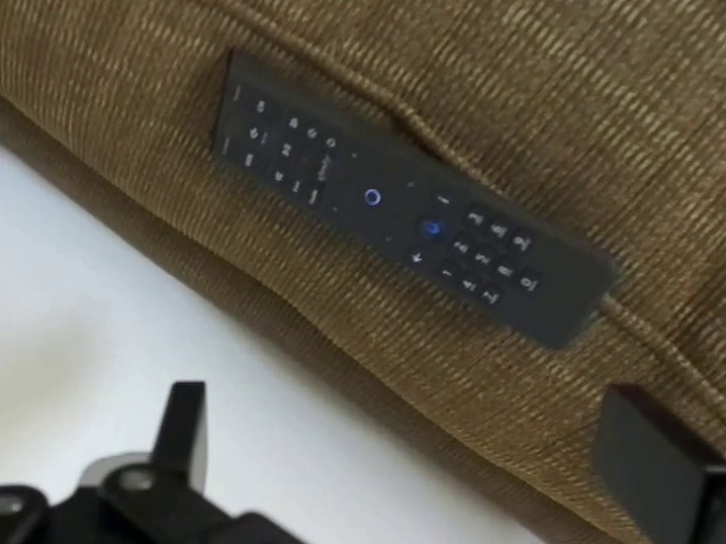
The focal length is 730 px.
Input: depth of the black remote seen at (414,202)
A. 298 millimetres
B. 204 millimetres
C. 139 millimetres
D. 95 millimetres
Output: A.
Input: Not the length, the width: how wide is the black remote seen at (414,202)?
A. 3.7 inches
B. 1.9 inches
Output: B.
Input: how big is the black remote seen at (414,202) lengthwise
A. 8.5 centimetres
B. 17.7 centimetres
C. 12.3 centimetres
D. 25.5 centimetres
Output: B.
